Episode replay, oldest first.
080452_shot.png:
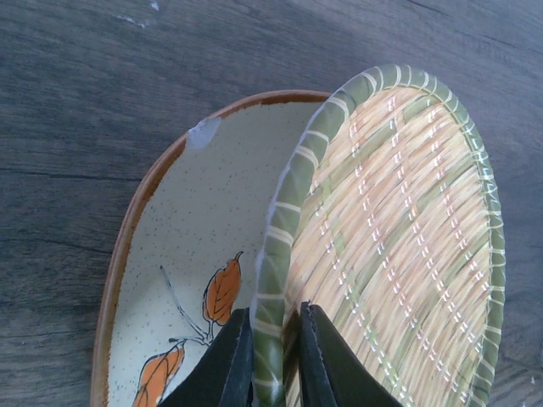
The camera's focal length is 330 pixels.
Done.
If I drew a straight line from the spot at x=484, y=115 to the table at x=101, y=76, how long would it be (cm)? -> About 26.6 cm.
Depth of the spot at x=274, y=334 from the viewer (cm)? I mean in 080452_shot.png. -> About 7.4 cm.
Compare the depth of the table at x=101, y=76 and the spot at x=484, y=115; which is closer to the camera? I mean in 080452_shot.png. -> The table at x=101, y=76.
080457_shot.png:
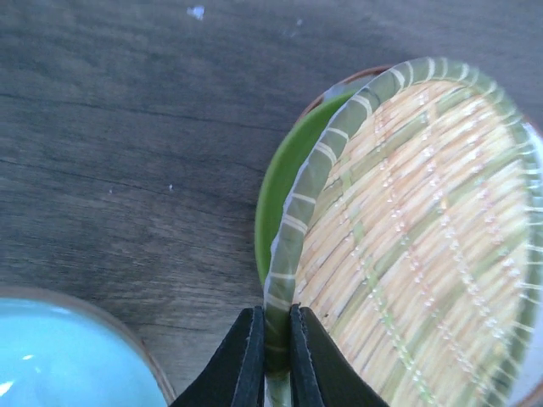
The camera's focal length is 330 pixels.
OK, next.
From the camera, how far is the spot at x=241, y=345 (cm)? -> About 6.9 cm.
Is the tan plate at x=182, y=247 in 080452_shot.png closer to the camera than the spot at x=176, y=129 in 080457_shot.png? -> Yes.
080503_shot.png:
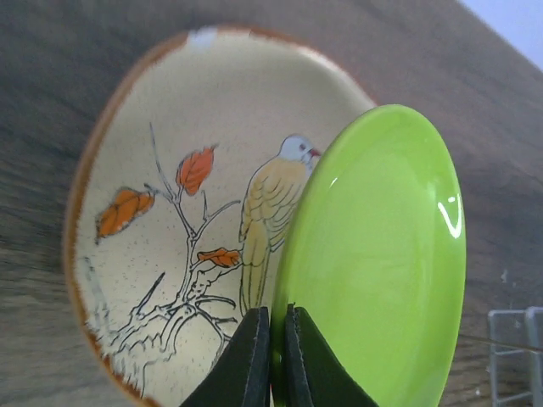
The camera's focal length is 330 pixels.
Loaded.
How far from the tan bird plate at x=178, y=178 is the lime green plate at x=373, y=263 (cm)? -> About 9.5 cm.
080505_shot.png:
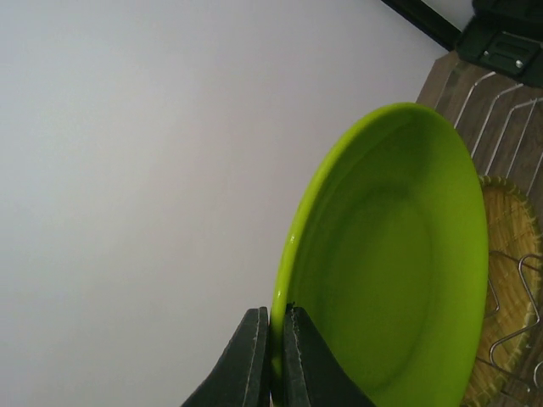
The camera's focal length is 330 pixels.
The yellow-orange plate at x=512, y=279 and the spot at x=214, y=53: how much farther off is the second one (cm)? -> About 32.3 cm.
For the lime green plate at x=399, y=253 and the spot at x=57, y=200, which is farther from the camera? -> The spot at x=57, y=200.
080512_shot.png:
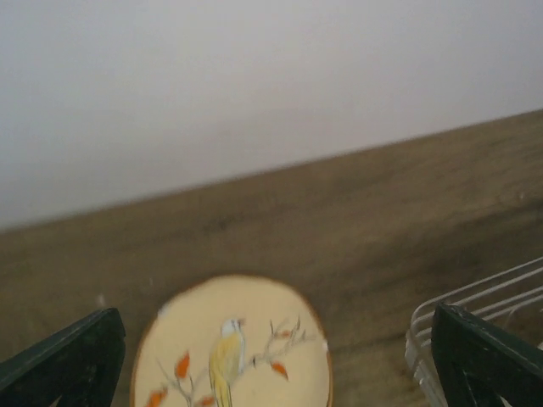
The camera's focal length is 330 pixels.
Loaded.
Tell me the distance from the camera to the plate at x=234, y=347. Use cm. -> About 35.2 cm.
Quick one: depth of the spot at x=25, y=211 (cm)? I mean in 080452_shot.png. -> About 11.0 cm.
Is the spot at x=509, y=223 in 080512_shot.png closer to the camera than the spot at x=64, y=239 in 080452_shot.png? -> No.
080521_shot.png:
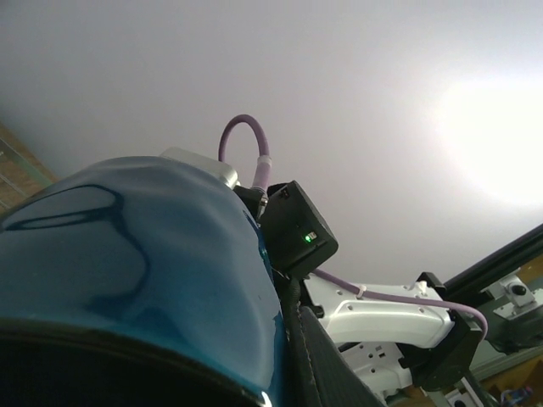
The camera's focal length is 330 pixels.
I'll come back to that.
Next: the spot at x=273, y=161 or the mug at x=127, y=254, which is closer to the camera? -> The mug at x=127, y=254.
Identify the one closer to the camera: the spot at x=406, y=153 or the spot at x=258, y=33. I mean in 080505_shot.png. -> The spot at x=406, y=153.
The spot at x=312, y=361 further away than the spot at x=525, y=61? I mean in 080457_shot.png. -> No.
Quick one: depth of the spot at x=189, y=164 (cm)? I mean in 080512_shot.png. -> About 49.2 cm.
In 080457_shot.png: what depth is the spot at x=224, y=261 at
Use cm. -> About 18.0 cm.
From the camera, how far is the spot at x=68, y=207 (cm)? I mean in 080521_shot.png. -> About 8.0 cm.
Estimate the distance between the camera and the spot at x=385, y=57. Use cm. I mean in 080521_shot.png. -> About 61.5 cm.
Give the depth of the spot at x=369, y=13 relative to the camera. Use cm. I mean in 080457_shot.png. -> About 22.2 cm.
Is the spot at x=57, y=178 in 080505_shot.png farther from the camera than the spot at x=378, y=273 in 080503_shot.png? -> Yes.
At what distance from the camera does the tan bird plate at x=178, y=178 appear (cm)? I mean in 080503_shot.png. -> About 15.1 cm.
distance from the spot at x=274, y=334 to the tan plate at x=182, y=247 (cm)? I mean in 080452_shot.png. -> About 6.4 cm.
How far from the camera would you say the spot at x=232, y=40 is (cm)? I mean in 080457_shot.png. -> About 19.8 cm.
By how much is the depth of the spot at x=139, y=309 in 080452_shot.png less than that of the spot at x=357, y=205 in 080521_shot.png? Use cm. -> 58.7 cm.
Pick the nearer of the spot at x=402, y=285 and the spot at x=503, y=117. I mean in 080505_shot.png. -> The spot at x=402, y=285.
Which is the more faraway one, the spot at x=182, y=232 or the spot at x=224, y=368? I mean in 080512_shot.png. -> The spot at x=182, y=232.
